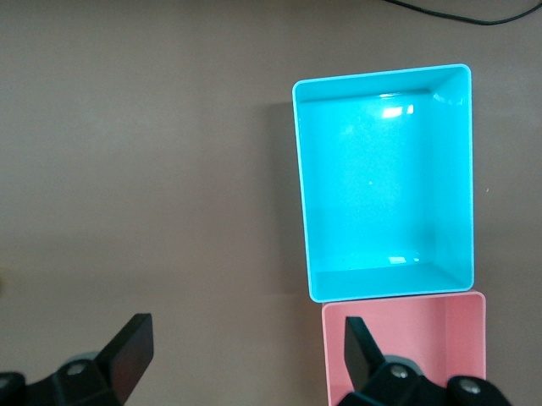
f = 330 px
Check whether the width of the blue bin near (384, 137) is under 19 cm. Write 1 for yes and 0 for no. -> 0
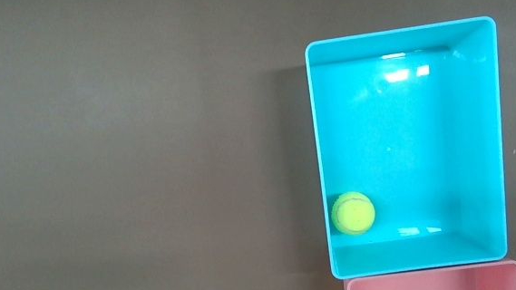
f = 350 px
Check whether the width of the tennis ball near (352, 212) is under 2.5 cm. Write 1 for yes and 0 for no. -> 0
